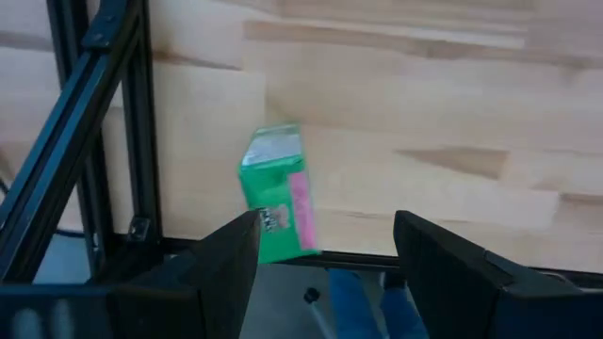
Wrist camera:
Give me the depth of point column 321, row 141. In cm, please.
30.8 cm
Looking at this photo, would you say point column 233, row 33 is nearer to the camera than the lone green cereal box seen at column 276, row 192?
No
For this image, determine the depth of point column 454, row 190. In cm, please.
32.5 cm
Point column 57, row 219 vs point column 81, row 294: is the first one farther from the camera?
Yes
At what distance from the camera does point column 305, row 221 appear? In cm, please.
20.1 cm
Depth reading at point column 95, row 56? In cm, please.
21.9 cm
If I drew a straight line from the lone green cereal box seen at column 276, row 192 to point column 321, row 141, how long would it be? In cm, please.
12.9 cm
